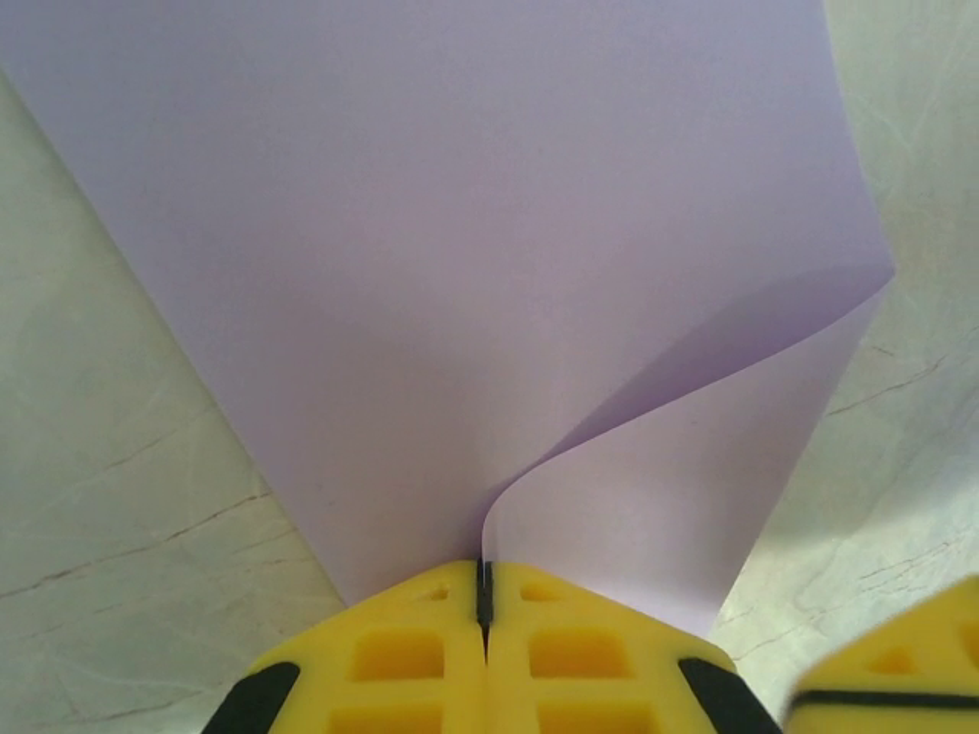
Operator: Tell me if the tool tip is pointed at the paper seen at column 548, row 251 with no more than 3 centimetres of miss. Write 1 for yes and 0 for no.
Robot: 0
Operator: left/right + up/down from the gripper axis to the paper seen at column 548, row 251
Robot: It's 0.8 centimetres right and 5.1 centimetres up.
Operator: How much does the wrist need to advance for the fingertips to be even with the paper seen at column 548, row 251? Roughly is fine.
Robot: Approx. 1 centimetre.
